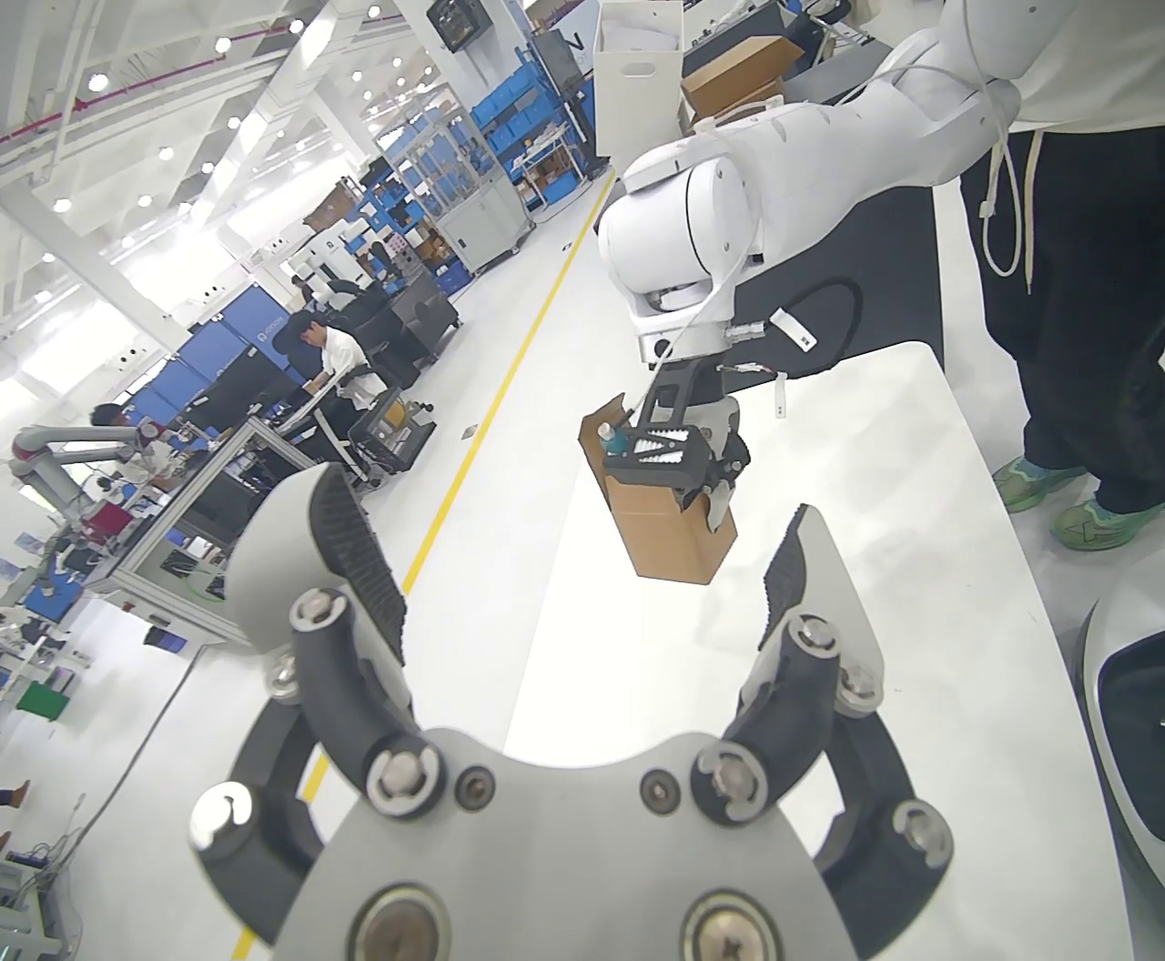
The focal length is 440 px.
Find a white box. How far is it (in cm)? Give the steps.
Pixel: (641, 35)
Edges: (594, 87), (680, 87)
Size in the image = 680 - 594 = 86 px
Real size ~ 19.6 cm
Distance = focal length * real size / size in the image = 440 * 19.6 / 86 = 100.3 cm
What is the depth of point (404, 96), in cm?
601.0
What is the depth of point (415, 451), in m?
3.16
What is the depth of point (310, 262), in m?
3.94
